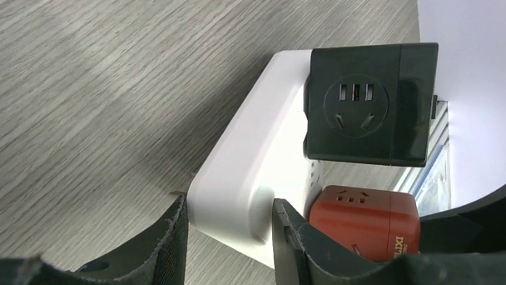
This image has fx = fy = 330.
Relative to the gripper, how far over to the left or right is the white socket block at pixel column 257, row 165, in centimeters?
right by 1 cm
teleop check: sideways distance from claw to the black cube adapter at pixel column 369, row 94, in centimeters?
right by 6 cm
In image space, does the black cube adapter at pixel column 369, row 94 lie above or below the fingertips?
above
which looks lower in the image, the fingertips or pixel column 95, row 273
pixel column 95, row 273
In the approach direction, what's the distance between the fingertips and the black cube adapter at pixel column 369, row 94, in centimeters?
4 cm
